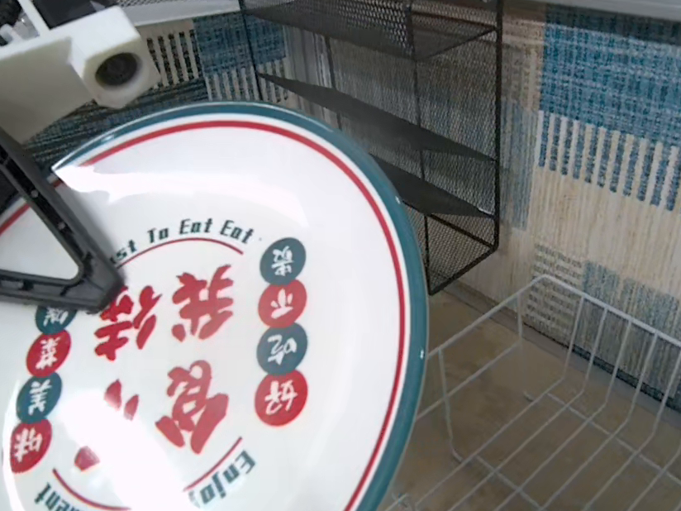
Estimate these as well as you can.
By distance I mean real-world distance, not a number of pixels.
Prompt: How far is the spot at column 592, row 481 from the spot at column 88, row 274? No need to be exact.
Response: ~47 centimeters

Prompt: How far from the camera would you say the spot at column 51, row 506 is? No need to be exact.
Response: ~19 centimeters

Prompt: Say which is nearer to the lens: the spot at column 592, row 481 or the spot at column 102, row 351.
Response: The spot at column 102, row 351

